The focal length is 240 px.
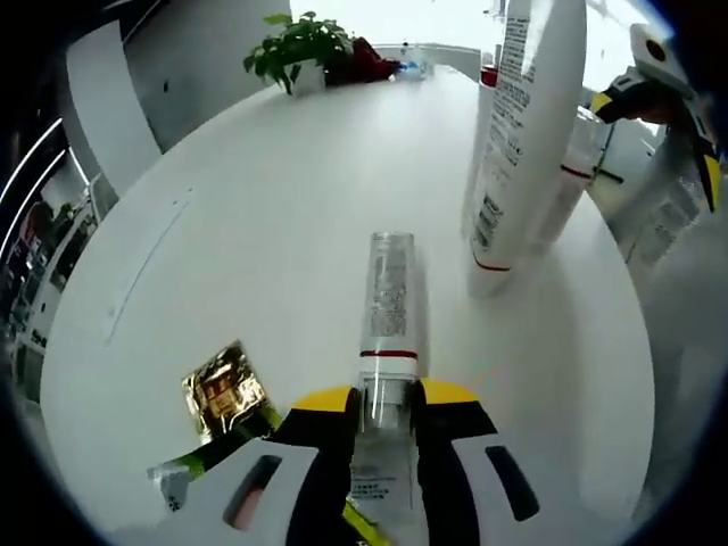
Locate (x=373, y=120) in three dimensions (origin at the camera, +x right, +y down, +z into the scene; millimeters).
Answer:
(8, -268, 362)

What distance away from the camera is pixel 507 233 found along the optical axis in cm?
10.2

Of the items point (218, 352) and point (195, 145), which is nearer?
point (218, 352)

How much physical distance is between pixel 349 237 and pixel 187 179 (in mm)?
398

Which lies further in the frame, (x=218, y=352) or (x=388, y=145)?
(x=388, y=145)

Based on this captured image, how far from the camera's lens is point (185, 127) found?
185.4 centimetres

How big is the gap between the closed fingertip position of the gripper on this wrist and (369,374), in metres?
0.019

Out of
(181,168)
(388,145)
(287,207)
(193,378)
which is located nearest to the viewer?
(193,378)

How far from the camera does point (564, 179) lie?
4.17 inches

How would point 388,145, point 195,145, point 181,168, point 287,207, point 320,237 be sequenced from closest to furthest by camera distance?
point 320,237 < point 287,207 < point 388,145 < point 181,168 < point 195,145

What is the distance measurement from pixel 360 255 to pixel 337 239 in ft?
0.086

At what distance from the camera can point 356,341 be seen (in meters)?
0.142

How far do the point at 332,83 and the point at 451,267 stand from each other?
2.932 feet

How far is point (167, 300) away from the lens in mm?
174

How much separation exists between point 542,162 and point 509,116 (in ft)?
0.073

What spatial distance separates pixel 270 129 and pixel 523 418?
58.2 centimetres

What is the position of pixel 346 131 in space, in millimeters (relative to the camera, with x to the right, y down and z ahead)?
(-36, -226, 338)

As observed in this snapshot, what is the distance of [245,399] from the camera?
0.396 ft

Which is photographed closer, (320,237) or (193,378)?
(193,378)

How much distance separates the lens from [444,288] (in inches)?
6.22

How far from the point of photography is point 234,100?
1.767m

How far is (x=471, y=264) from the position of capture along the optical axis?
13.8cm

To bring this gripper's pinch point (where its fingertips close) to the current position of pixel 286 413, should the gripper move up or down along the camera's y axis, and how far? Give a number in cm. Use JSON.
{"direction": "down", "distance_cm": 3.2}

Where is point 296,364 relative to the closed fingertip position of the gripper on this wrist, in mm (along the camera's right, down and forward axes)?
(-42, 6, 12)

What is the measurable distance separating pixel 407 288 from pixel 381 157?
0.203 metres

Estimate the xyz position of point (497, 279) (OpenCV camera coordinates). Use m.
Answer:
(0.078, 0.004, 0.132)

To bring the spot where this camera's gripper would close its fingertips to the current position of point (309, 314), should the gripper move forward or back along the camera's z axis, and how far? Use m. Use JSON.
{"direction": "forward", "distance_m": 0.032}
